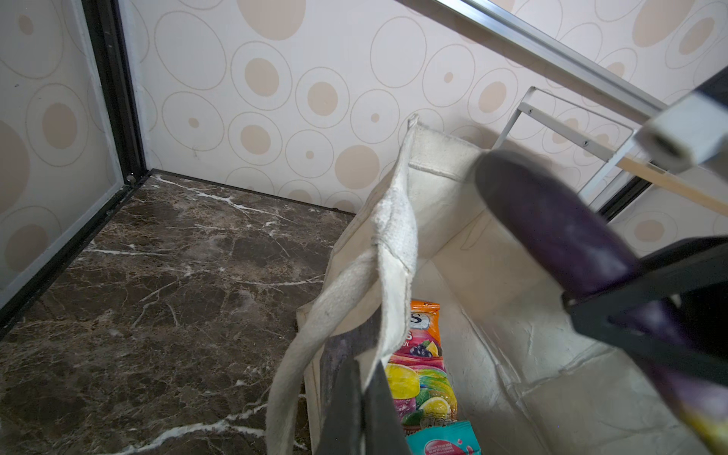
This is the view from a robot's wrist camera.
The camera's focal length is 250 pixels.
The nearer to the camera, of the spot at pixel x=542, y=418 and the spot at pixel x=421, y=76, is the spot at pixel x=542, y=418.
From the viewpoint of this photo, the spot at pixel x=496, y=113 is 0.56 m away.
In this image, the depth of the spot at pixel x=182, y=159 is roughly 0.52 m.
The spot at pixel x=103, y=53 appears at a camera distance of 0.38 m.
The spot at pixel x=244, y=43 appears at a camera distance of 0.42 m.
